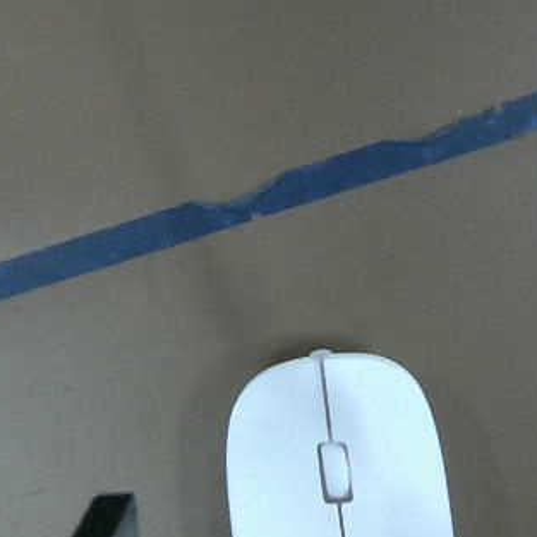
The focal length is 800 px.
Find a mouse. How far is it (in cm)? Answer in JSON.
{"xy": [340, 518], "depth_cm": 20.5}
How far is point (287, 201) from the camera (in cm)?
21.3
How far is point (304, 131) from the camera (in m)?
0.21
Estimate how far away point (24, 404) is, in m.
0.22
